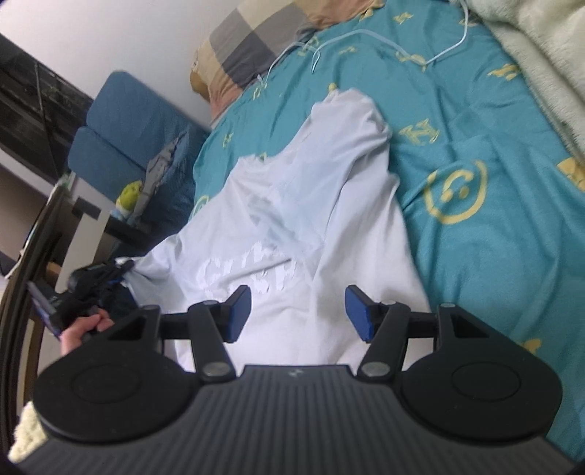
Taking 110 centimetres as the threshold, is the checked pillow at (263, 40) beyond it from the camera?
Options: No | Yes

No

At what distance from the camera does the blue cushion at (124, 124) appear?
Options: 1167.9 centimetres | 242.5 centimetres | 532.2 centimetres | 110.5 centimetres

110.5 centimetres

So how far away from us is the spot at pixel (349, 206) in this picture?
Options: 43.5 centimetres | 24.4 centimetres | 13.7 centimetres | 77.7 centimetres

24.4 centimetres

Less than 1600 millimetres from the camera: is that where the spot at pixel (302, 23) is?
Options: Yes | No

Yes

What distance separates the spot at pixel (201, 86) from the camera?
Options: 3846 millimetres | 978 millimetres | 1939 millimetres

978 millimetres

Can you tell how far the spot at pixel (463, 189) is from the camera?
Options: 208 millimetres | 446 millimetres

208 millimetres

